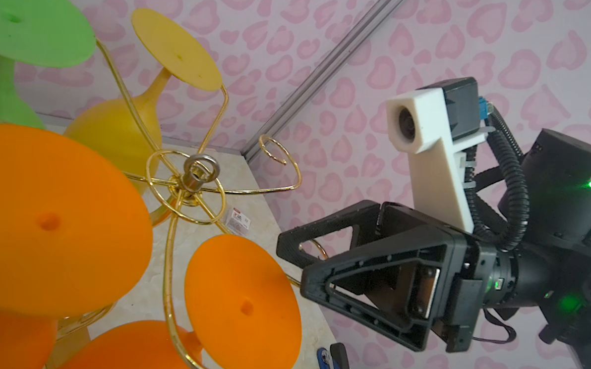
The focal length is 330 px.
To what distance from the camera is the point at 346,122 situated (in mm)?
848

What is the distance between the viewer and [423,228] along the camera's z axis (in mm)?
182

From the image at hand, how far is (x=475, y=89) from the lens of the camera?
19.1cm

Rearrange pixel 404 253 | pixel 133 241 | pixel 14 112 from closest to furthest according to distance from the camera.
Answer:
pixel 133 241, pixel 404 253, pixel 14 112

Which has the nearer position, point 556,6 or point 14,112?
point 14,112

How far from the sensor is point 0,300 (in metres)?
0.106

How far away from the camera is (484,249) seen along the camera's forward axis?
0.172 meters

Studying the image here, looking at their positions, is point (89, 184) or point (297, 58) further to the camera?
point (297, 58)

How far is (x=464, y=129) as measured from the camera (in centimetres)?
19.3

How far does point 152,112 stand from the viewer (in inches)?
12.33

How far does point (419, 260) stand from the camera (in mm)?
170

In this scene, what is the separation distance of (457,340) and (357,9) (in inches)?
29.16

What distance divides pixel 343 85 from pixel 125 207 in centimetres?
76.2

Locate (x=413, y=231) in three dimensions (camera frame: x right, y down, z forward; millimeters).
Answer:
(67, 25, 181)

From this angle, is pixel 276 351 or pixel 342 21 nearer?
pixel 276 351

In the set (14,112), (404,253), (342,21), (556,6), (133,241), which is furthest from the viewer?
(342,21)

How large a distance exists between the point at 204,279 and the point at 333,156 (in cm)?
72.9

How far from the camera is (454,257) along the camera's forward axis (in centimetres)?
17.2

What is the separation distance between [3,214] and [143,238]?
4.7 centimetres

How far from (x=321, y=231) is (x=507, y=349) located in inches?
25.26

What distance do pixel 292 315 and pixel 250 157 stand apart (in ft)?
2.680

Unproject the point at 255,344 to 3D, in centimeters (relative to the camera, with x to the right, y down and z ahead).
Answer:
(-1.9, 7.4, 16.0)

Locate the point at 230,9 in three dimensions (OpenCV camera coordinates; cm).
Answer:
(-11.0, -28.2, 62.7)
